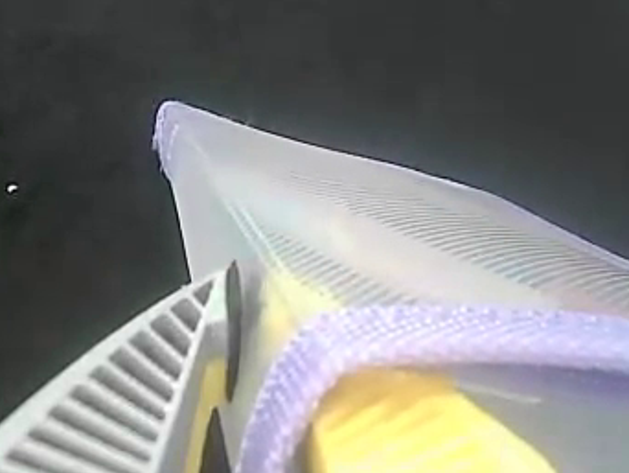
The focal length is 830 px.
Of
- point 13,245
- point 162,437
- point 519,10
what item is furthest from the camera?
point 519,10

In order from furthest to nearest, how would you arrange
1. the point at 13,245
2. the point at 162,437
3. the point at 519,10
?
the point at 519,10 → the point at 13,245 → the point at 162,437

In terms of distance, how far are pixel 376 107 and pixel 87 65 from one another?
0.357ft

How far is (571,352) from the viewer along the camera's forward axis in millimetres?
112

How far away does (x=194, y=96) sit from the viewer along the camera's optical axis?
304 millimetres

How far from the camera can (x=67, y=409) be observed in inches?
4.03

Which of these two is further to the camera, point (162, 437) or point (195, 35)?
point (195, 35)

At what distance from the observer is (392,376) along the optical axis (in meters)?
0.109

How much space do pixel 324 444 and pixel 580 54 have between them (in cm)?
29.6

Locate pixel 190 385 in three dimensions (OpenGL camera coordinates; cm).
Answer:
(-1.6, -1.9, -11.3)

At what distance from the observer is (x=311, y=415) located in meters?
0.105

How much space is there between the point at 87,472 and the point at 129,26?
0.238m

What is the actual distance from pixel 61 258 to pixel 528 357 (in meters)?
0.203

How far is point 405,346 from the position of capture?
0.107m

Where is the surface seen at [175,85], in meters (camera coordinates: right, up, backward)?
(-0.051, 0.055, -0.303)

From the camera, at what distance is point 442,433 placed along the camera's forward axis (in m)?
0.099

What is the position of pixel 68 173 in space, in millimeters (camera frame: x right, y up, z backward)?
(-84, 21, -287)

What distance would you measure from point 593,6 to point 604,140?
0.212 ft

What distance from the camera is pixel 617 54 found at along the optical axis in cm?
35.9

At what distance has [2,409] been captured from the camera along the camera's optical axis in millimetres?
265

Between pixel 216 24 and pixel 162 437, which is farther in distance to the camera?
pixel 216 24

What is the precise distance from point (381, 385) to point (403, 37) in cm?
24.7

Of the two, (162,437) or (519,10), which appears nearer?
(162,437)
